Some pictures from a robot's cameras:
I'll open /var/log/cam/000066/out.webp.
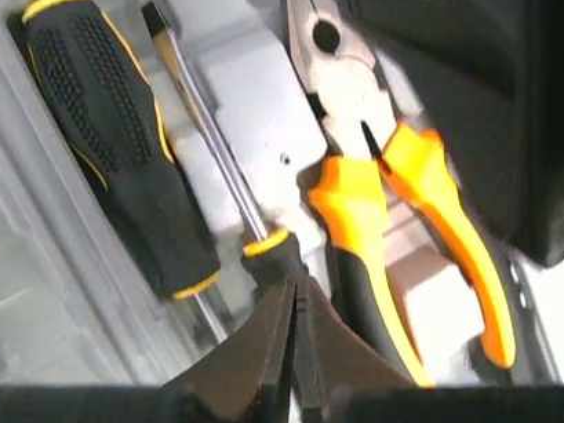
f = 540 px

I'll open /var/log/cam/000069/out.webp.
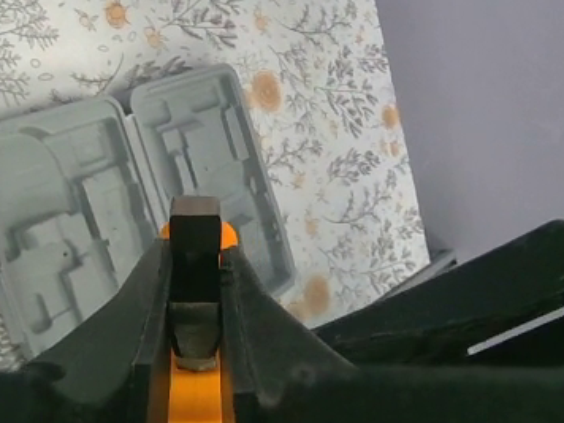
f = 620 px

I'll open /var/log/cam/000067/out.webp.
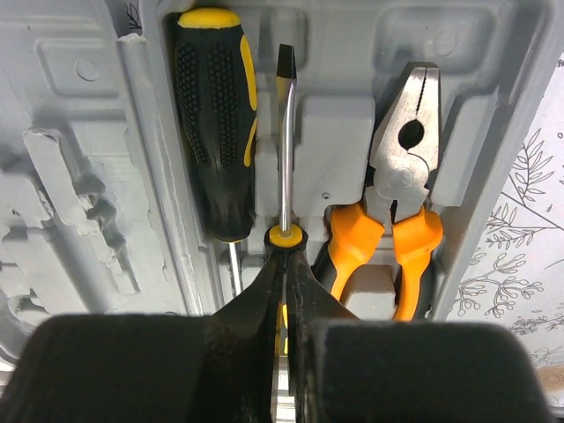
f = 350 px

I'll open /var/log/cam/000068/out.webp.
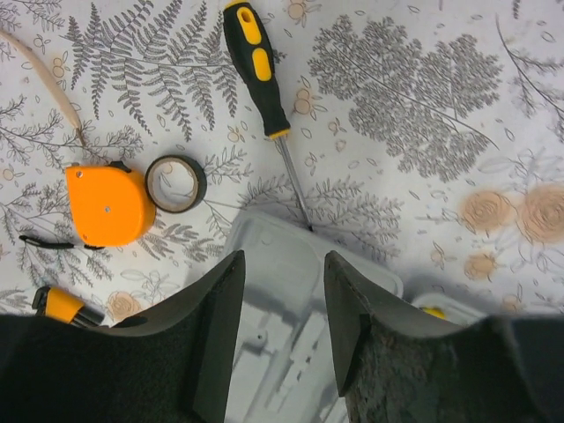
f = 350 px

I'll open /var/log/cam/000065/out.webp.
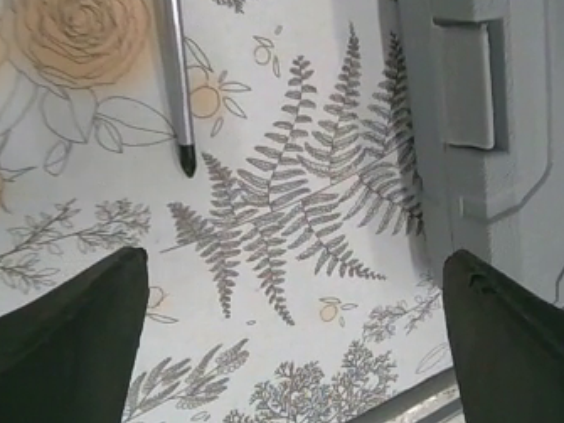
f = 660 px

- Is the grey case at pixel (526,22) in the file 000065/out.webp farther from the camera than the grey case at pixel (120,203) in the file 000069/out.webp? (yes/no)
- no
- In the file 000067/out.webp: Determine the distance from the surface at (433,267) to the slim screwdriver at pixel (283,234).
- 66 mm
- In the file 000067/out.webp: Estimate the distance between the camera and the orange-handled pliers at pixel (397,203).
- 119 mm
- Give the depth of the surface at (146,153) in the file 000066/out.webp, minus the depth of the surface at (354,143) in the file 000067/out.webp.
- 37 mm
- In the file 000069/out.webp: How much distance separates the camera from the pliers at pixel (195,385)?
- 148 mm
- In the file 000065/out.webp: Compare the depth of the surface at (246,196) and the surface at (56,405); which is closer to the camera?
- the surface at (56,405)
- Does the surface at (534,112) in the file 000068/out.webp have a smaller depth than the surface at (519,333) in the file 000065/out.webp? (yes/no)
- no
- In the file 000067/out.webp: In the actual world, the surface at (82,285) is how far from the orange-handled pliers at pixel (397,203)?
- 145 mm
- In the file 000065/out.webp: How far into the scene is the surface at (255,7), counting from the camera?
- 203 mm
